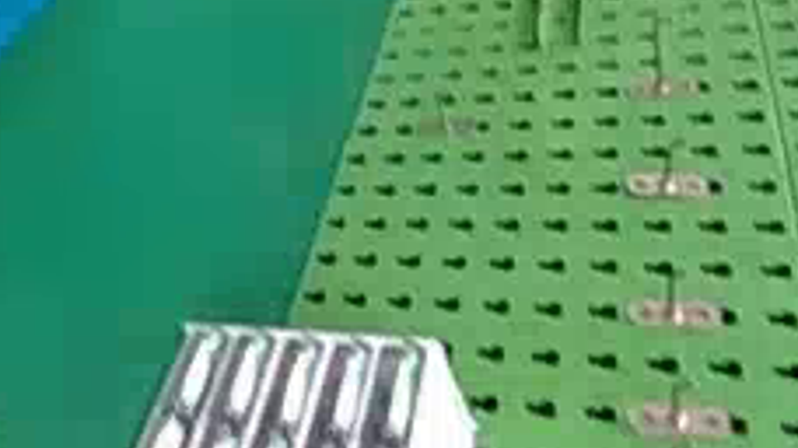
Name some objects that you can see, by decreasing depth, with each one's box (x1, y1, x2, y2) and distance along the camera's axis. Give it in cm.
metal pegboard hook: [420, 91, 480, 140], 94.6 cm
metal pegboard hook: [634, 10, 700, 98], 88.6 cm
metal pegboard hook: [630, 262, 724, 329], 68.5 cm

